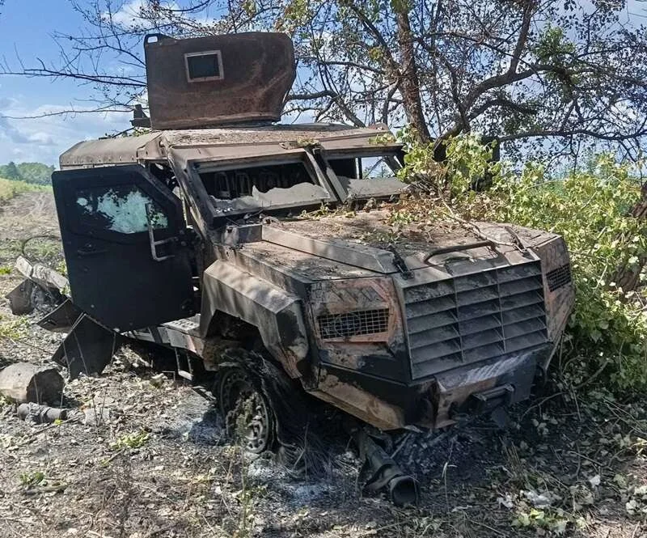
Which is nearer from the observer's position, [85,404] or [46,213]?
[85,404]

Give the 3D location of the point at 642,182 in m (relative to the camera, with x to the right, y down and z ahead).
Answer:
(2.82, -0.77, 6.07)

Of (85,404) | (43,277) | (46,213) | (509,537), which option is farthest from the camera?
(46,213)

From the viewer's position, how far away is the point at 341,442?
15.1ft

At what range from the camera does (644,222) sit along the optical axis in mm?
5695

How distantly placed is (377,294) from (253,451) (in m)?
1.51

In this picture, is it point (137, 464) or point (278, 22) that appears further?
point (278, 22)

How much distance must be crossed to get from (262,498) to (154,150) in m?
2.89

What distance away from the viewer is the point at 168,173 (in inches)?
226

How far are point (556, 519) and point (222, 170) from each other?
10.8 ft

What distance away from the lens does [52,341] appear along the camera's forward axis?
754 cm

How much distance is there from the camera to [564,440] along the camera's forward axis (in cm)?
478

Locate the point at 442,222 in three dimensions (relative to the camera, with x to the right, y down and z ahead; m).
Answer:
(0.87, -0.34, 4.99)

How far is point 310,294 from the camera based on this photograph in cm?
375

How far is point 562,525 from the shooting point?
146 inches

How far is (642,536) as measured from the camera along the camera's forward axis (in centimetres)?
368

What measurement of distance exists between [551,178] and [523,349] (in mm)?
3333

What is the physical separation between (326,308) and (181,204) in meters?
1.85

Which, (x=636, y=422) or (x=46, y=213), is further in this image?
(x=46, y=213)

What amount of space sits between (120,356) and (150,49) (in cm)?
306

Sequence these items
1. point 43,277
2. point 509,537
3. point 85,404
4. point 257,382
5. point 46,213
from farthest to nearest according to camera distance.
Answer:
1. point 46,213
2. point 43,277
3. point 85,404
4. point 257,382
5. point 509,537

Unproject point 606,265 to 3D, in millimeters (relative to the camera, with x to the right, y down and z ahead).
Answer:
(2278, -26, 5531)

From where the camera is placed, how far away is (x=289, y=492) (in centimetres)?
413
